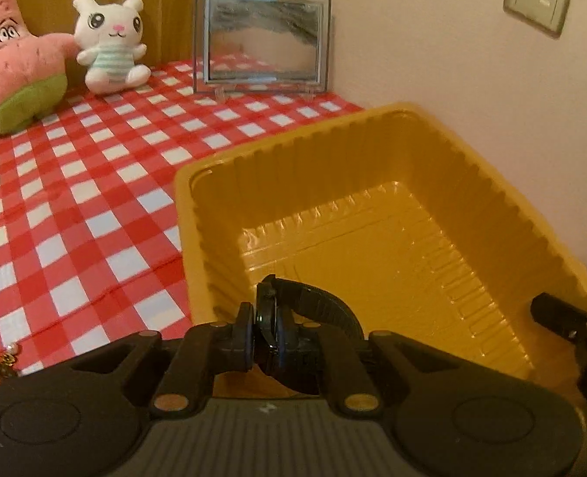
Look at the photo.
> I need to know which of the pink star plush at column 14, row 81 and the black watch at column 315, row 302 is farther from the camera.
the pink star plush
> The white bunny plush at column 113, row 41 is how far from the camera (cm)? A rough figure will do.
~37 cm
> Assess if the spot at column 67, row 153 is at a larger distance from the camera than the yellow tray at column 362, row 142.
yes
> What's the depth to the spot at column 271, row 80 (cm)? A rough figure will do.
~47 cm
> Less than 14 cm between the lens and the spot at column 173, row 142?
no
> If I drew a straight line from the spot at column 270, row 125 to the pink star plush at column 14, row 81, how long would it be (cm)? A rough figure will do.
~37 cm
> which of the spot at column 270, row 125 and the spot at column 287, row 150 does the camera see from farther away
the spot at column 270, row 125
